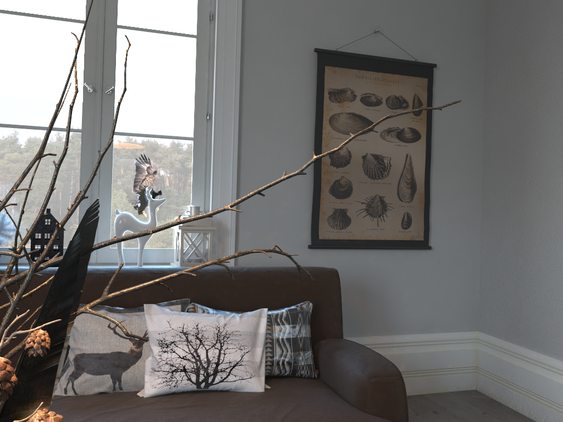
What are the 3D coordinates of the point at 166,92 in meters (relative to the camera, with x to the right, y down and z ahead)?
(-0.62, -0.62, 2.61)

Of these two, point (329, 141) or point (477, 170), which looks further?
point (477, 170)

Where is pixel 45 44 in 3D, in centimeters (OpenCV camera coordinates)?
(-118, -82, 244)

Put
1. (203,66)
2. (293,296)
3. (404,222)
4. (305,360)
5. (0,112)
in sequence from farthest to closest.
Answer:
(404,222), (203,66), (0,112), (293,296), (305,360)

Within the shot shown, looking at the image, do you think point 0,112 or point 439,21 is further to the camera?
point 439,21

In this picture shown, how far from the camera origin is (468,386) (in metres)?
3.04

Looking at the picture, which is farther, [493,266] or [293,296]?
[493,266]

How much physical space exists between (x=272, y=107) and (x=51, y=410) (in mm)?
1829

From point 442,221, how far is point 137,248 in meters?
1.83

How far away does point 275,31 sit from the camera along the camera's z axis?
2.73 m

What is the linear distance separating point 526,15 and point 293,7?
1.34 m

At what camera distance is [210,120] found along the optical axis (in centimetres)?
269

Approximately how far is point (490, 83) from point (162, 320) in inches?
98.7

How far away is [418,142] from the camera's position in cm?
294

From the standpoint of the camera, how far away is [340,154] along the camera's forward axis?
9.18 ft

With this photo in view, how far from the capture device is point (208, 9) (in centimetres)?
267

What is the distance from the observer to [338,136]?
110 inches

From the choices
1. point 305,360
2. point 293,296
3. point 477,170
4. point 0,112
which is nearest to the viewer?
point 305,360

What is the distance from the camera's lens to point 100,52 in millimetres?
2496

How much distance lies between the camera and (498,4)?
9.93 ft

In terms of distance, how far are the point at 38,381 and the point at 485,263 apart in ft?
9.89

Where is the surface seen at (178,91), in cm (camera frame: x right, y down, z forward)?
(-55, -63, 262)

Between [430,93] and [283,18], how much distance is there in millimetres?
997
